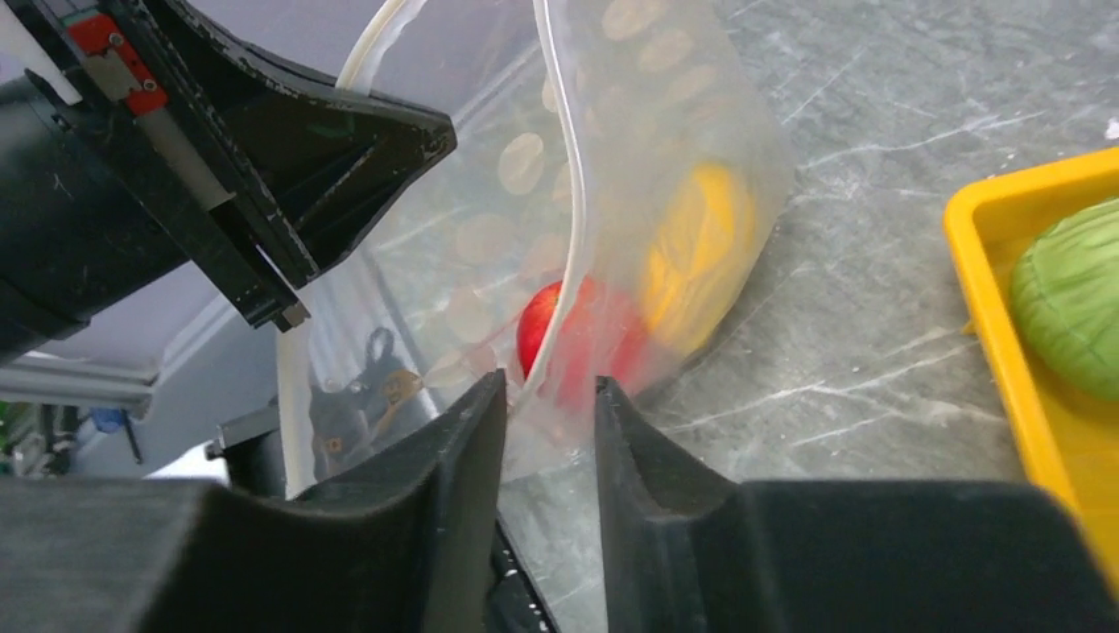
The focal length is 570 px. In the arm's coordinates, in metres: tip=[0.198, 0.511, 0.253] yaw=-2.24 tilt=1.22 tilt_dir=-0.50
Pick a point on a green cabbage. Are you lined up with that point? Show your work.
Green cabbage: at (1066, 271)
Where the gripper would land if lowered straight down: (721, 450)
Gap right in the picture ≈ 0.167 m
Gap up in the picture ≈ 0.065 m
Picture right, in the arm's axes = (cos(yaw), sin(yaw)) = (cos(-2.24), sin(-2.24)) = (-0.620, -0.784)
Picture up, in the arm's axes = (-sin(yaw), cos(yaw)) = (0.784, -0.620)
Move = gap right · picture right + gap up · picture up = 0.167 · (-0.620, -0.784) + 0.065 · (0.784, -0.620) = (-0.053, -0.171) m
Goal = tip + move = (0.198, 0.511) + (-0.053, -0.171) = (0.145, 0.340) m
Length of the move = √((-0.053)² + (-0.171)²) = 0.179 m
Lined up (within 0.02 m)? 0.179 ≥ 0.02, so no
